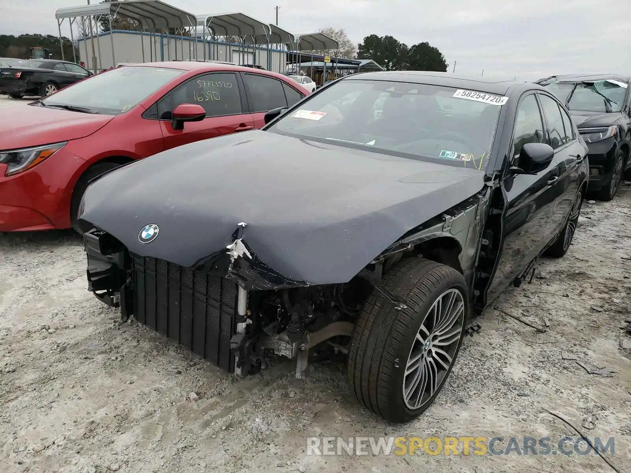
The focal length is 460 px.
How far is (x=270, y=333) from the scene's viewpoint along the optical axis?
1.94 metres

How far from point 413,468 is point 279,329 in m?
0.81

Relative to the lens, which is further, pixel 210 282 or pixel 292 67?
pixel 292 67

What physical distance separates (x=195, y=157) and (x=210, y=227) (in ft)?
2.74

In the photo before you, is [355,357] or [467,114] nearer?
[355,357]

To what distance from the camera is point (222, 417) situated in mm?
2100

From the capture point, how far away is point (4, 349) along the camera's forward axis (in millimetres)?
2488

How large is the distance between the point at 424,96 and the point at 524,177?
82 centimetres

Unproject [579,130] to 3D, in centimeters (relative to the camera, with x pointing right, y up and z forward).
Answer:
(386, 155, 666)

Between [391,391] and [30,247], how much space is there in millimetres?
3364

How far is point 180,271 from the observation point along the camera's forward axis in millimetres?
2113

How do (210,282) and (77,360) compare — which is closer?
(210,282)

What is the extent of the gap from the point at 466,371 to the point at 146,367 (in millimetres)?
1795

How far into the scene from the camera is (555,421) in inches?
89.7

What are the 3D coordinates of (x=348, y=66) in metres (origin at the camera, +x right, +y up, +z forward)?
(2.92, 15.29, 40.81)

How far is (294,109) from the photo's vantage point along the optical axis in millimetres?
3406

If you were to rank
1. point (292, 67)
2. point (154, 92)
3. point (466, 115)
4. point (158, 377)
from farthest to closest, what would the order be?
1. point (292, 67)
2. point (154, 92)
3. point (466, 115)
4. point (158, 377)

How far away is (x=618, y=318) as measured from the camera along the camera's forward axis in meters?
3.46

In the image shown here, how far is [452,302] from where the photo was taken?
2223mm

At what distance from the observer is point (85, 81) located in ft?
15.6

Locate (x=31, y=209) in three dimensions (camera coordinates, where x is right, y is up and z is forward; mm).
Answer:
(-2183, 204, 3498)

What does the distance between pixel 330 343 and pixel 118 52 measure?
28.8m

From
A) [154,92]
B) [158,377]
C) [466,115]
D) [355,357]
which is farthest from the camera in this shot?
[154,92]
